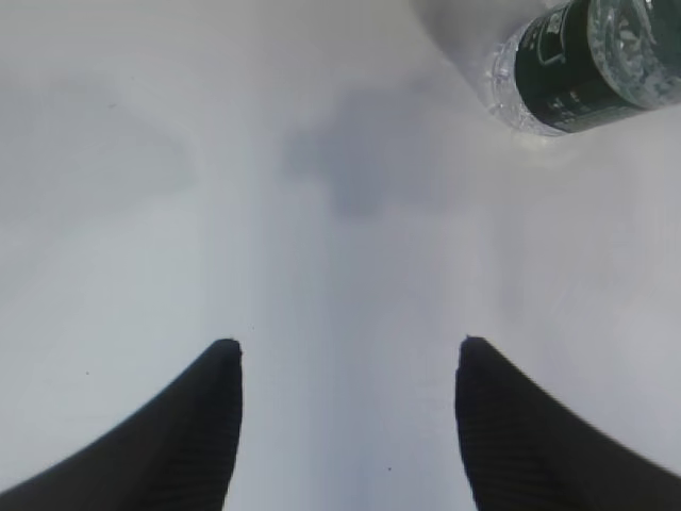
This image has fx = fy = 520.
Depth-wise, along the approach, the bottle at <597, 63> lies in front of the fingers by 95 mm.
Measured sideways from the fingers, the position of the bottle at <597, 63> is 87 mm to the right.
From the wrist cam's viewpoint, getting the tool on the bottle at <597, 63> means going up.
